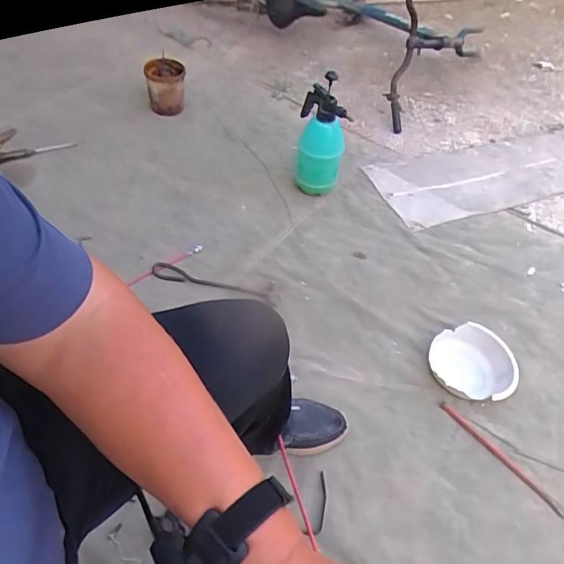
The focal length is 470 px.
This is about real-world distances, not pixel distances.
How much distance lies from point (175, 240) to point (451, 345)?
0.698m

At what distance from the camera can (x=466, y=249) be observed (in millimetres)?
1246

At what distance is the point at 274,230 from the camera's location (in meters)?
1.253

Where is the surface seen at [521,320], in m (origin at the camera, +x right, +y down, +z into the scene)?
(0.560, 0.089, 1.102)

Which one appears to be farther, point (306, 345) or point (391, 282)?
point (391, 282)

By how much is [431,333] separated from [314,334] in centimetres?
27.1

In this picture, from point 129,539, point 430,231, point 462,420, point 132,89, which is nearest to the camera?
point 129,539

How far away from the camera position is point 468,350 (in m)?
1.003

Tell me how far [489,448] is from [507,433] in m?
0.052

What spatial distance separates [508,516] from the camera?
856 millimetres

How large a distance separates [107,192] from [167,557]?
110.4cm

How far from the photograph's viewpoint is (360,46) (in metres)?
2.030

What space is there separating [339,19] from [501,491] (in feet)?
7.314

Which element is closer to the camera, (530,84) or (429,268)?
(429,268)

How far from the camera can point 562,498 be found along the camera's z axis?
877 millimetres

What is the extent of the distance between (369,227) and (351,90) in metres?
0.747

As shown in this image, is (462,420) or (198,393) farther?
(462,420)

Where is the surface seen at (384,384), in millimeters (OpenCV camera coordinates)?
(216, 216, 990)

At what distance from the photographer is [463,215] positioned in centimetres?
133.6

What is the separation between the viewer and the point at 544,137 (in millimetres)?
1536

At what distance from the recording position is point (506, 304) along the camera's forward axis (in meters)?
1.136

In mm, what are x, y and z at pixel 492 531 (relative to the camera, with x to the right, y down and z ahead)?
(375, 445, 841)

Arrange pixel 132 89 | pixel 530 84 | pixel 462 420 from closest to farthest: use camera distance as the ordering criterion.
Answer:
pixel 462 420 → pixel 132 89 → pixel 530 84
